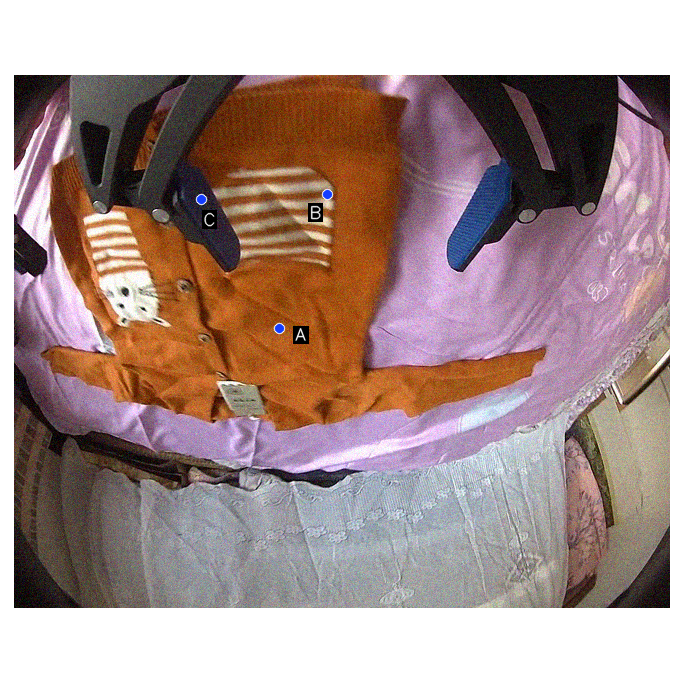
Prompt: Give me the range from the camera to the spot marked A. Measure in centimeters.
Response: 23.0

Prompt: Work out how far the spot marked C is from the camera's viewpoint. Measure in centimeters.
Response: 6.8

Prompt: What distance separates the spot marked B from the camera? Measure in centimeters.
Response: 14.3

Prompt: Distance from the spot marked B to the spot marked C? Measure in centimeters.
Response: 9.5

